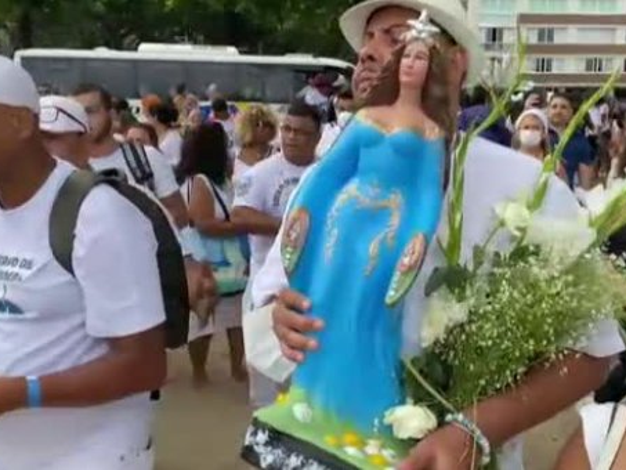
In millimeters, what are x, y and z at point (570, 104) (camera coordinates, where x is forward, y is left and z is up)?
(11133, -2286, 1162)

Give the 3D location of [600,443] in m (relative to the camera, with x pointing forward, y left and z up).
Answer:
(1.87, -0.43, -0.31)

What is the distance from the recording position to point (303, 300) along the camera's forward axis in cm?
223

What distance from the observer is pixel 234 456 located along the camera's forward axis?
6254mm

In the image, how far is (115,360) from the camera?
9.67 feet

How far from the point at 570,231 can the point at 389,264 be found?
0.31 m

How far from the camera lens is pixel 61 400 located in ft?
9.57

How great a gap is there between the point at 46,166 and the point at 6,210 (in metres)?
0.14

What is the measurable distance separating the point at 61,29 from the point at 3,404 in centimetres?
3675

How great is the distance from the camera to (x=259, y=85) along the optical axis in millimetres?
22887

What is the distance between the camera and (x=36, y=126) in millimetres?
3046

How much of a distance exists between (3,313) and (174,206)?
3498mm

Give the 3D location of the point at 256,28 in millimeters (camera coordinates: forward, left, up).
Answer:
(37801, 1706, 6223)

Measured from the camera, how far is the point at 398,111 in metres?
2.19

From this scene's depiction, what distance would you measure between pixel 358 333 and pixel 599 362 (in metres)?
0.48

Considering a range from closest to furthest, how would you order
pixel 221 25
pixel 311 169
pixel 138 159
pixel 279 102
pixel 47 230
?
1. pixel 311 169
2. pixel 47 230
3. pixel 138 159
4. pixel 279 102
5. pixel 221 25

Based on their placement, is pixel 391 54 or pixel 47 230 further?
pixel 47 230

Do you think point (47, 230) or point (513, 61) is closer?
point (513, 61)

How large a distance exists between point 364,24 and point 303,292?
59 cm

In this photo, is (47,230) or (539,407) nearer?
(539,407)

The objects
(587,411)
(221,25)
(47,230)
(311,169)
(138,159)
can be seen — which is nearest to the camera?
(587,411)

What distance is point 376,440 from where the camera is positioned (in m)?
2.22

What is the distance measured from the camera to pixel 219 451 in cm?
635
